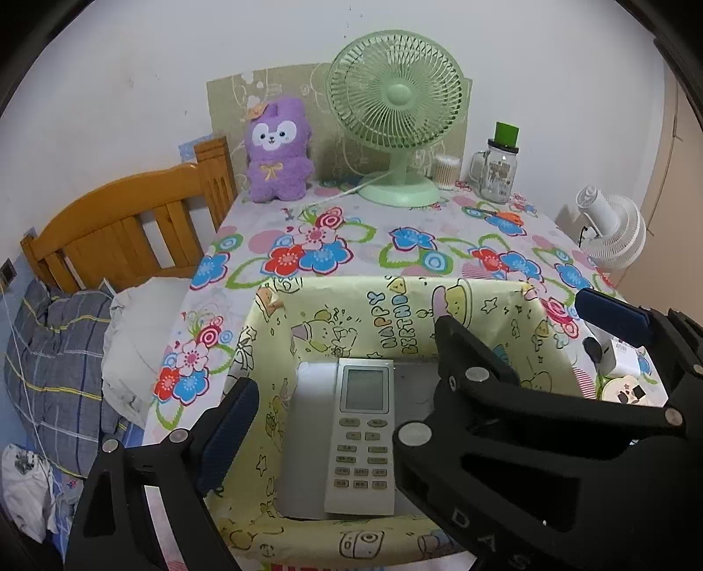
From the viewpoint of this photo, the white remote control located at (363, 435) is 0.17 m away.
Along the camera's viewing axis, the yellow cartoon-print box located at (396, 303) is 0.18 m out.
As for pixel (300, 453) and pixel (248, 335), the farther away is pixel (300, 453).
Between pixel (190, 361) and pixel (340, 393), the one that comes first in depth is pixel (340, 393).
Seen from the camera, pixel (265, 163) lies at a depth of 0.44 m.
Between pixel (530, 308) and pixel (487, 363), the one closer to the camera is pixel (487, 363).
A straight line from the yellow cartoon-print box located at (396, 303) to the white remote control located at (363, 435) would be 0.09 m long.
